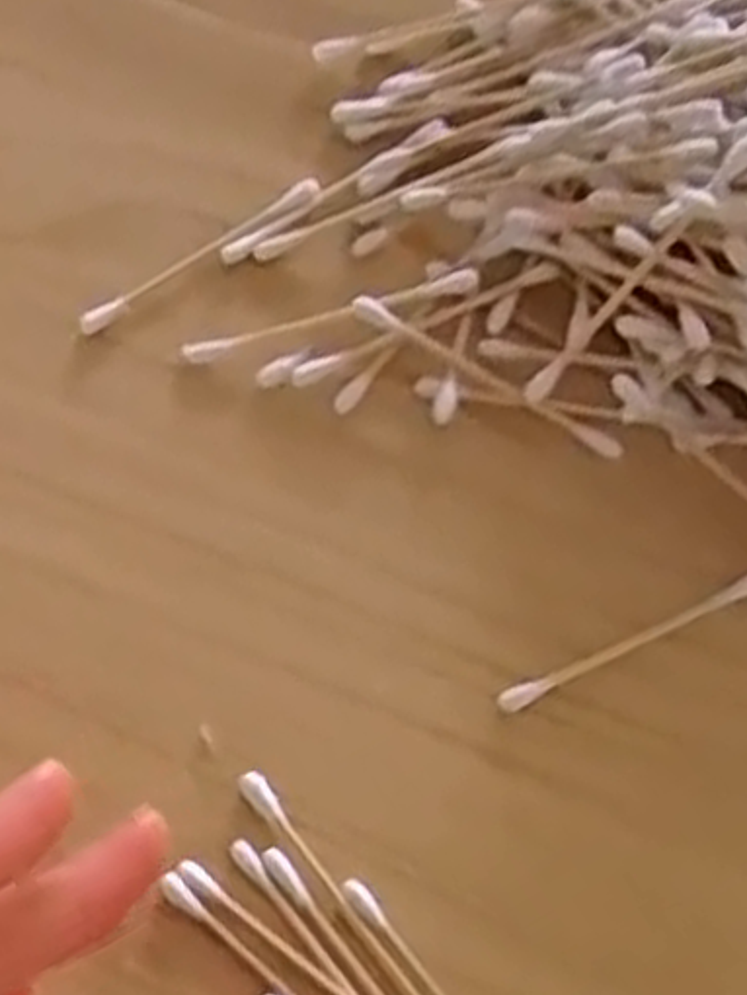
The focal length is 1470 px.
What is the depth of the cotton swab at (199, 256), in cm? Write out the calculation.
Endpoints: (78, 333), (321, 185)
Actual size ≈ 7.0 cm
Size in the image = √((321 − 78)² + (333 − 185)²) = 285 px
Depth = focal length × actual size ÷ size in the image = 1470 × 7.0 ÷ 285 = 36.1 cm
